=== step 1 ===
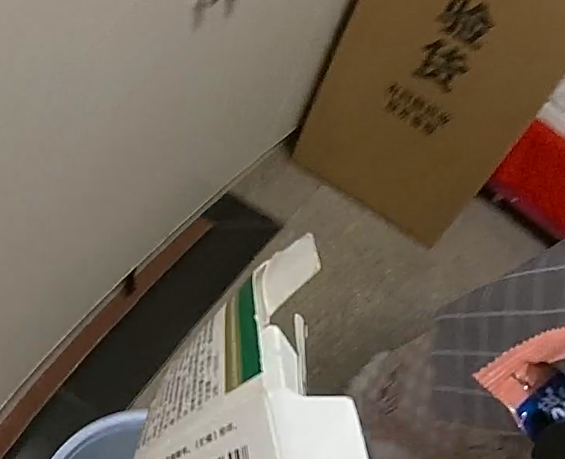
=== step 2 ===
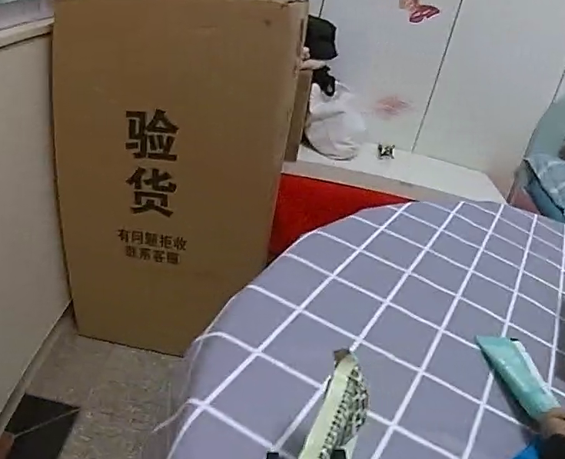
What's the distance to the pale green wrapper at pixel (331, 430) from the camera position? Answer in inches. 4.7 in
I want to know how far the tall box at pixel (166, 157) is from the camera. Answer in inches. 34.8 in
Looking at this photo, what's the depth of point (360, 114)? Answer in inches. 54.4 in
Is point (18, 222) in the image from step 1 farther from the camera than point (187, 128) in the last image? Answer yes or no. No
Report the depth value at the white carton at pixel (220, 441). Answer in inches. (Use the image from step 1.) 3.6 in
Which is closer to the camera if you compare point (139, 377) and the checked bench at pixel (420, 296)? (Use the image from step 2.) The checked bench at pixel (420, 296)
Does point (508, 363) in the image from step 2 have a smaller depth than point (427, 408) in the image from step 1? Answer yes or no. Yes
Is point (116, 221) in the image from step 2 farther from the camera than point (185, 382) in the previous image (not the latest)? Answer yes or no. Yes
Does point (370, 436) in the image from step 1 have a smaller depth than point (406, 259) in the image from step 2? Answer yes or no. No
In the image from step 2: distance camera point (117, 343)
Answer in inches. 44.7 in
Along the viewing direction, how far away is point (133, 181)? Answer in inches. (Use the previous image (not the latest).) 25.2 in
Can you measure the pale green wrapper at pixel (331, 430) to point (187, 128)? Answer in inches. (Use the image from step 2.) 31.2 in
